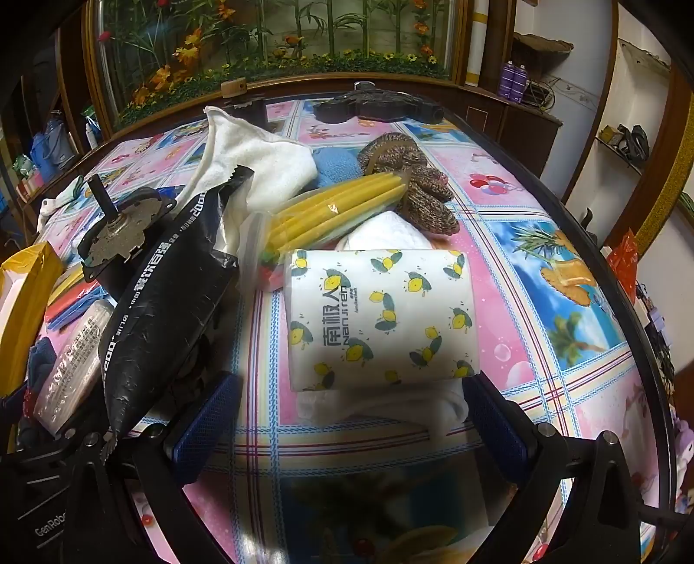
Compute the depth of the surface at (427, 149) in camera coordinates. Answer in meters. 0.26
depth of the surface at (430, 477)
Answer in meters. 0.09
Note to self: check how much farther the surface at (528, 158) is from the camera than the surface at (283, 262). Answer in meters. 0.94
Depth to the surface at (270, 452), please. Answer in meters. 0.09
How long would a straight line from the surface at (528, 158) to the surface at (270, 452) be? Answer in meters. 1.58
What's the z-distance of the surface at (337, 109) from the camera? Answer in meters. 0.31
